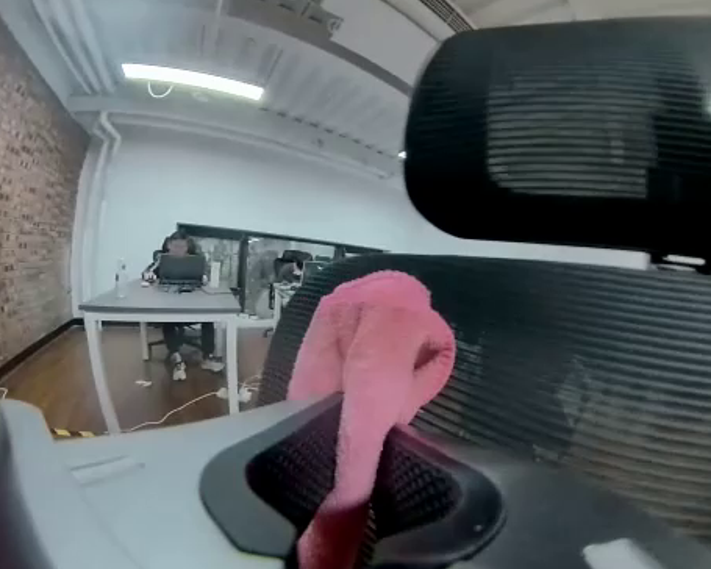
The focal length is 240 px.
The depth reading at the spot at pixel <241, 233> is 3.04 m.
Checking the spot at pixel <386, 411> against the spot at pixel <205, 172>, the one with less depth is the spot at pixel <386, 411>.
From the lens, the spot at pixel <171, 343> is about 1.77 m away.
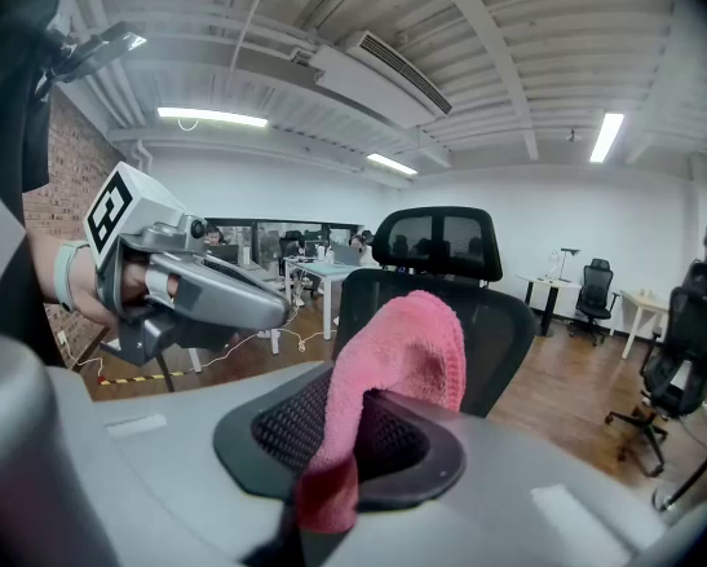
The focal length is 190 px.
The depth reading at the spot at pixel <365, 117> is 1.96 m.
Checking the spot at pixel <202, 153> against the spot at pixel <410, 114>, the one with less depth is the spot at pixel <410, 114>.
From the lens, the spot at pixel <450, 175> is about 3.49 m away.
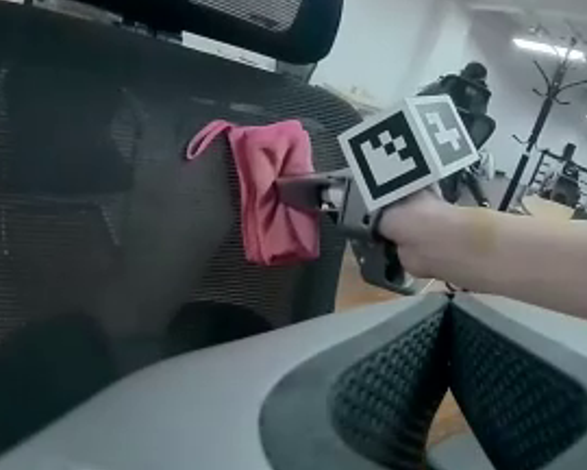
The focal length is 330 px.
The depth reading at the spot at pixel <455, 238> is 0.22 m.
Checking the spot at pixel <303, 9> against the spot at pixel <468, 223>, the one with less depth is the spot at pixel <468, 223>.
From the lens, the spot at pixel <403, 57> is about 3.64 m away.
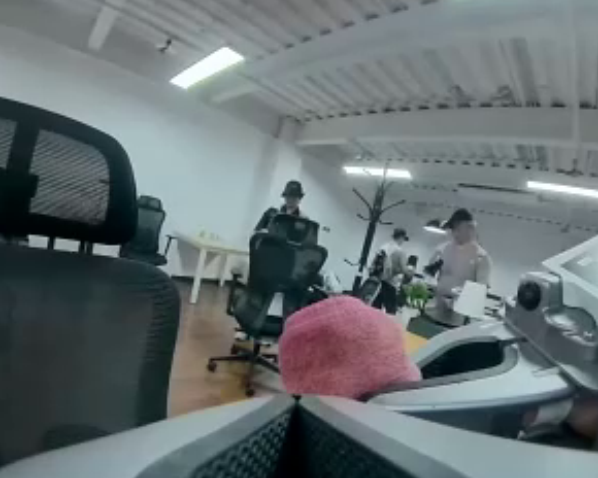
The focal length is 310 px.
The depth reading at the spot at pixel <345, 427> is 0.08 m.
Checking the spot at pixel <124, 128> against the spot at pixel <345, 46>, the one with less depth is the spot at pixel <345, 46>.
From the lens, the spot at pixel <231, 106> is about 4.07 m away.
